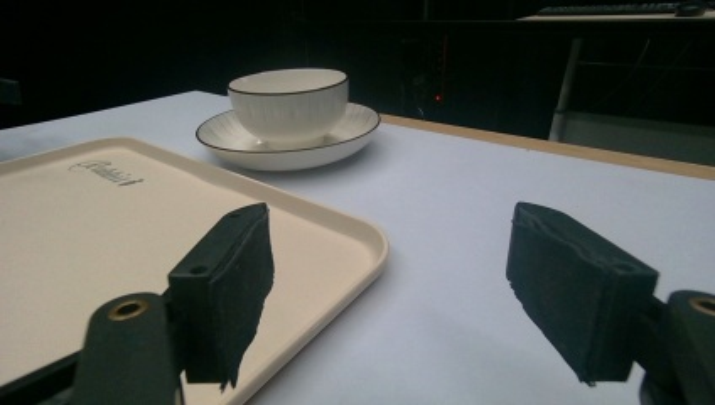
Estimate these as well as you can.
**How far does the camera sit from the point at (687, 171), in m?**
~0.350 m

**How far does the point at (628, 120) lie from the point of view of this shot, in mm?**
~1381 mm

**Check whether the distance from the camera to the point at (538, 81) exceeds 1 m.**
Yep

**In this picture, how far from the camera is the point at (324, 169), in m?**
~0.332 m

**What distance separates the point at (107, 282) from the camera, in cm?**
~20.2 cm

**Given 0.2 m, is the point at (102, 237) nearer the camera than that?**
Nope

